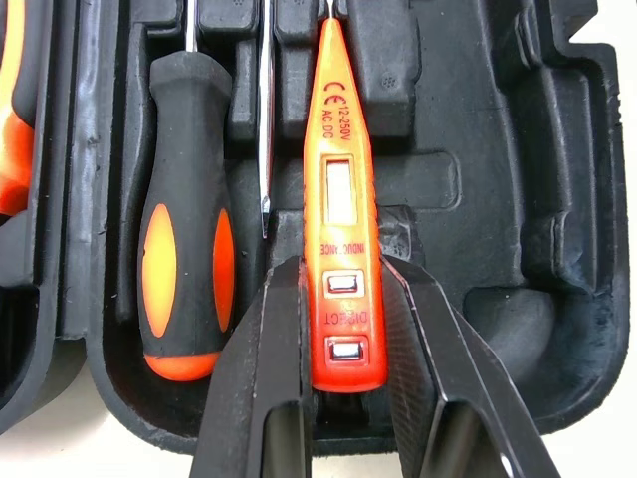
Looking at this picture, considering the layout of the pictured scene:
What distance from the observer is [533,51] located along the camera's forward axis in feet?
0.373

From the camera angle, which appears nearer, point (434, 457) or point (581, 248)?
point (434, 457)

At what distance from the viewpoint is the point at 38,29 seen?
4.20 inches

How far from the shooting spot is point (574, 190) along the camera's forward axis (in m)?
0.109

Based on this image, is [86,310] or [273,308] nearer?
[273,308]

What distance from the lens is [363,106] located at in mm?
111

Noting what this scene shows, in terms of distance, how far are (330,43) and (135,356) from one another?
0.102 metres

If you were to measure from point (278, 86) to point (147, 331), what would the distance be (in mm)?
78

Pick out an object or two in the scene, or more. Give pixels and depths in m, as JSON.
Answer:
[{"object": "screwdriver", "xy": [183, 269], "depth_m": 0.098}, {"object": "orange tester pen", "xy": [343, 229], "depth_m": 0.094}]

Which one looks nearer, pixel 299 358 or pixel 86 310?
pixel 299 358

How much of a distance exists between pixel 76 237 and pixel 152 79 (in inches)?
1.91

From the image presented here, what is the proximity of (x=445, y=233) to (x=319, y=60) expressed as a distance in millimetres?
66

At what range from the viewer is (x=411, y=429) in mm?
67

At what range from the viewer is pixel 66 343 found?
0.102 metres

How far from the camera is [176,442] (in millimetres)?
90

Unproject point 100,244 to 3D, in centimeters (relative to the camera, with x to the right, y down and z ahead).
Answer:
(-5.5, 0.1, 9.8)

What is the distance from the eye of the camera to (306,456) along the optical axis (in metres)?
0.061

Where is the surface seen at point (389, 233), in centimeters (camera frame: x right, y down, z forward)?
(2.1, -0.2, 11.7)
